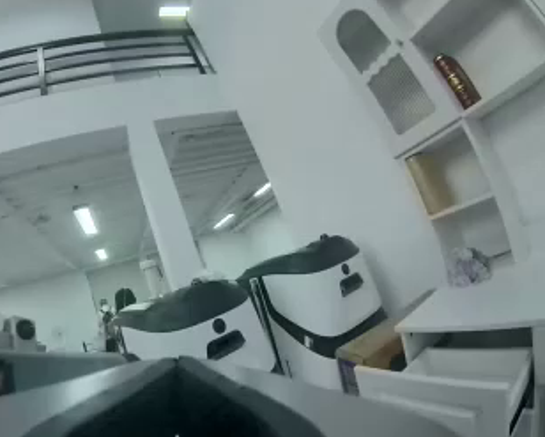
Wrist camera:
<question>need distance the point at x=360, y=153 to the point at x=50, y=140
Report lengths in meters.</question>
<answer>1.99</answer>
<question>Is the distance from the camera to the point at x=55, y=15 smaller than the distance from the camera to the point at x=50, y=140? Write 1 for yes and 0 for no.</question>
<answer>0</answer>
<question>Checking: how far is the point at x=55, y=15 from the point at x=363, y=360? Report lengths in meters.</question>
<answer>4.00</answer>
<question>How far does the camera sit from the point at x=255, y=345? Report lengths in meters.</question>
<answer>0.97</answer>
<question>Guess how far the point at x=363, y=360 is from the lens. Report lengths in meters.</question>
<answer>0.85</answer>
<question>Does the point at x=13, y=213 appear closer to the camera than the point at x=360, y=153 in this picture? Write 1 for yes and 0 for no.</question>
<answer>0</answer>
<question>In three-dimensional space, how far apart are the point at x=255, y=345 and the point at x=335, y=204? Report lengths in meters.</question>
<answer>1.04</answer>
